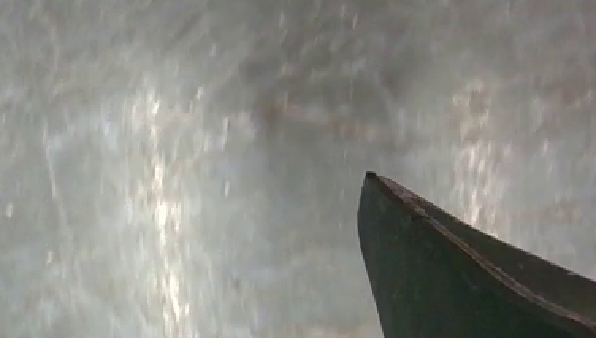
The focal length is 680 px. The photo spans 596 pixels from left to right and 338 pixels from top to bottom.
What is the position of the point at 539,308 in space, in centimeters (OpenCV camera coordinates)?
(2.7, 1.6, 8.6)

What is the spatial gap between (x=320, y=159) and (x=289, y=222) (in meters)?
0.027

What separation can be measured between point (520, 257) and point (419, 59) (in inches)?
6.06

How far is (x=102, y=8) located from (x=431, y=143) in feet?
0.439

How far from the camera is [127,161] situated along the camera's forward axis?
26.7 cm

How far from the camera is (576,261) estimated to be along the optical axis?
25.8cm

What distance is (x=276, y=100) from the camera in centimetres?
25.7

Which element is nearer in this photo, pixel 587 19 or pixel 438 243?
pixel 438 243

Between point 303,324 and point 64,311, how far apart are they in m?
0.100

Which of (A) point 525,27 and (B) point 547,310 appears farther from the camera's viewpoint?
(A) point 525,27

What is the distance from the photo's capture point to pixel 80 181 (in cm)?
27.0

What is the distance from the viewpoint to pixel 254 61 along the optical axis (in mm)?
255

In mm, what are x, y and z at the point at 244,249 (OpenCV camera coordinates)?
(-22, 31, 269)

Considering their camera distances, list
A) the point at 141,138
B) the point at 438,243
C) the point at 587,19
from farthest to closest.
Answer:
the point at 141,138
the point at 587,19
the point at 438,243

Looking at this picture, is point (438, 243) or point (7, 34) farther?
point (7, 34)

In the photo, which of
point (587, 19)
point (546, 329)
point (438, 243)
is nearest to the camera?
point (546, 329)

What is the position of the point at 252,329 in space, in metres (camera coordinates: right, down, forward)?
(-0.019, 0.063, 0.275)

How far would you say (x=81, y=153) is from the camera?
0.268 meters

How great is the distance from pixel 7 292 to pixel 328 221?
0.141 meters

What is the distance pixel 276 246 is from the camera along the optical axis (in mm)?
268

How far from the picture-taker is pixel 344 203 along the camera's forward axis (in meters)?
0.262

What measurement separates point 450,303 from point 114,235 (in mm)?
192

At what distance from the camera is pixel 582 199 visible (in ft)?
0.837
